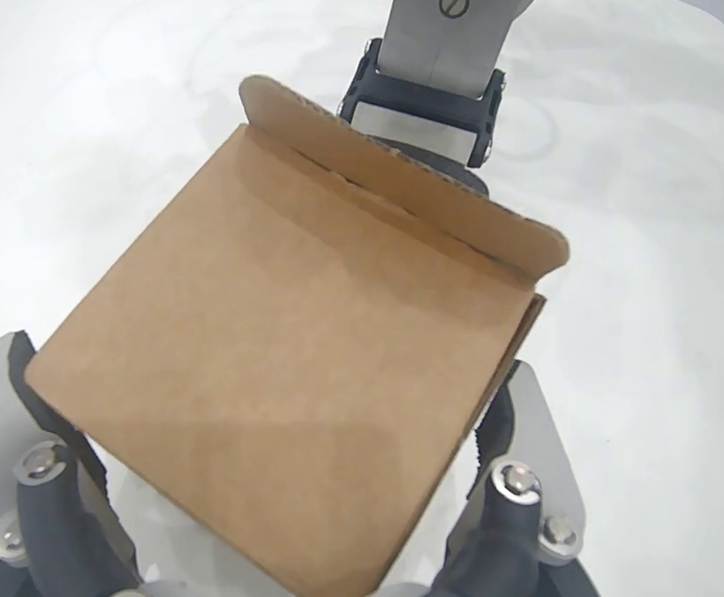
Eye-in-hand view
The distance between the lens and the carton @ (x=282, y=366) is 8.9 cm.
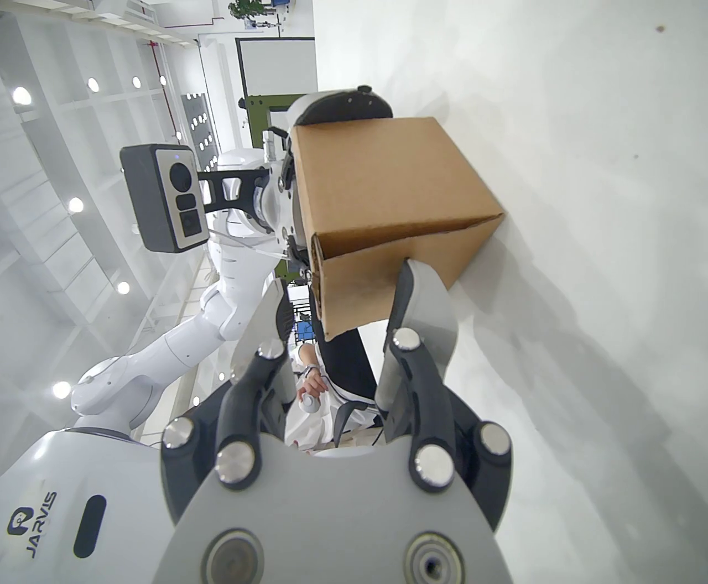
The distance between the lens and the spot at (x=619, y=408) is 6.8 cm.
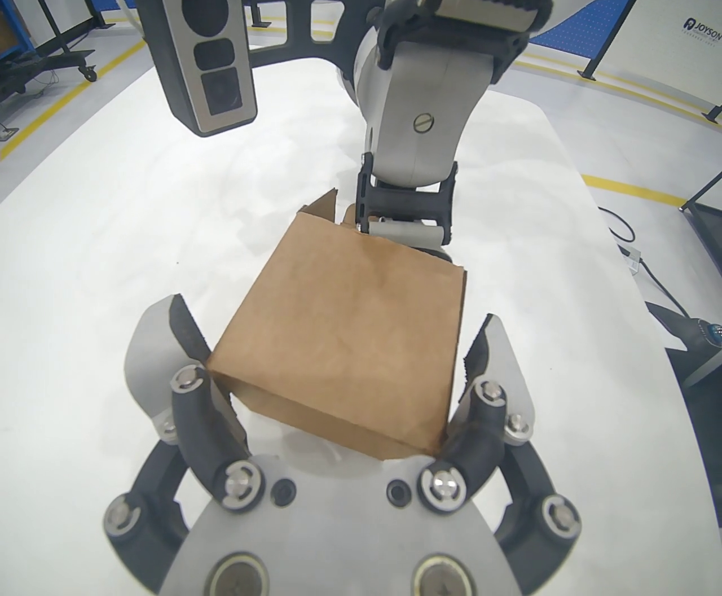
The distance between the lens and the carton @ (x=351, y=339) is 9.6 cm.
